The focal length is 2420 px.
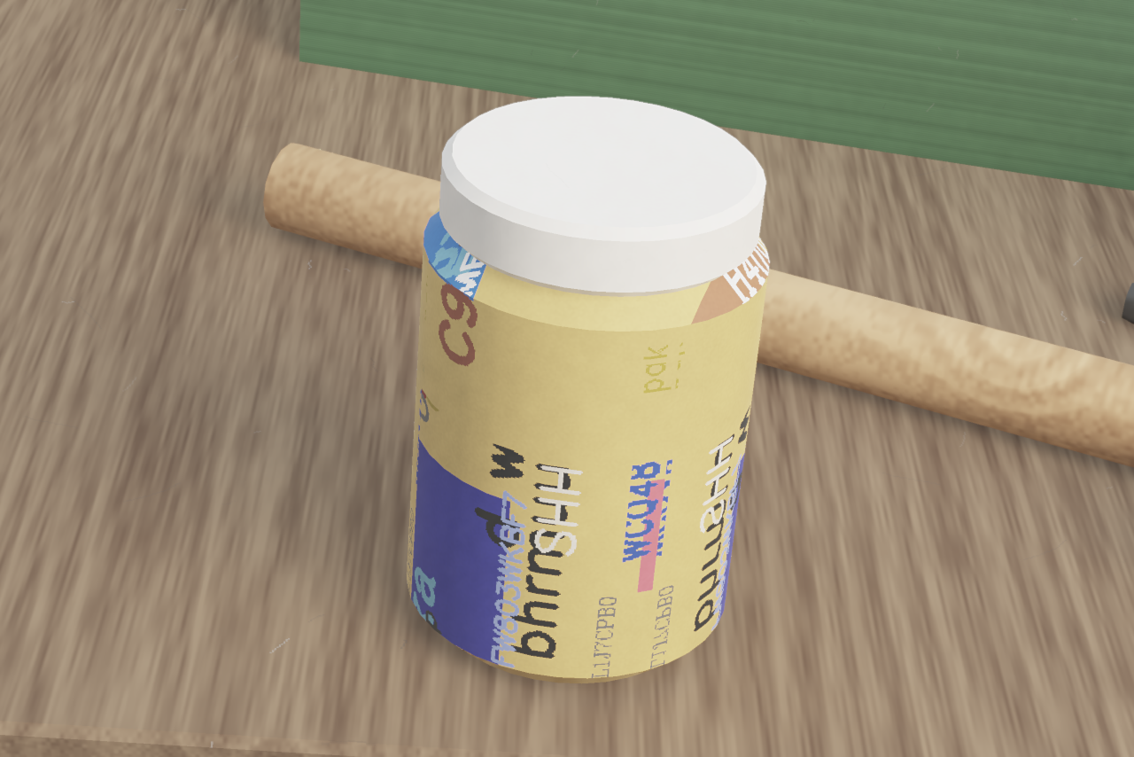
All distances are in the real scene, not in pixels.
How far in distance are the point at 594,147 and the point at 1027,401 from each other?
16.6 centimetres

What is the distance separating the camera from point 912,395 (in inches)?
24.31

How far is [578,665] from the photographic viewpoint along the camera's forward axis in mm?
506

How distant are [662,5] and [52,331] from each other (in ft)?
0.77

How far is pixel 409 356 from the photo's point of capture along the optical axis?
63.2 cm

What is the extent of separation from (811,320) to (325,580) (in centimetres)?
15.4

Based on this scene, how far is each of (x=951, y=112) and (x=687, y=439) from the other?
303 mm

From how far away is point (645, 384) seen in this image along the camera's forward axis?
47.4 cm

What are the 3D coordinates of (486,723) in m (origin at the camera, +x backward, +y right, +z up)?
(-0.502, -0.017, -0.072)

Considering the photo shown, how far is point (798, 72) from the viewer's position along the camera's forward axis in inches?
29.98

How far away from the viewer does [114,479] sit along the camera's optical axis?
0.57 meters

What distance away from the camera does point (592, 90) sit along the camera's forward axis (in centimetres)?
77.9

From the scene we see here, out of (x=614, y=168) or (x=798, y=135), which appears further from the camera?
(x=798, y=135)

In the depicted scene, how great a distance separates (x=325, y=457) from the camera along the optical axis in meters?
0.59

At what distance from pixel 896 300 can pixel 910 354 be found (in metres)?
0.07

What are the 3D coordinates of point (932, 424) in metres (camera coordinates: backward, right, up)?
(-0.623, 0.094, -0.012)

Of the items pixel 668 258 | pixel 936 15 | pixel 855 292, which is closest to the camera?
pixel 668 258

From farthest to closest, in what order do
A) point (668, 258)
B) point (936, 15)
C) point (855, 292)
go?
point (936, 15) → point (855, 292) → point (668, 258)

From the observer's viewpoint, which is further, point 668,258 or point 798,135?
point 798,135

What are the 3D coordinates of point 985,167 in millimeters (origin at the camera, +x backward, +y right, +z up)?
(-764, 132, 66)

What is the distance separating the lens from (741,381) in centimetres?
49.3

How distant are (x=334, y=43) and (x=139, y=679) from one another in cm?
33.3

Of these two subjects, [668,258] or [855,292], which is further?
[855,292]
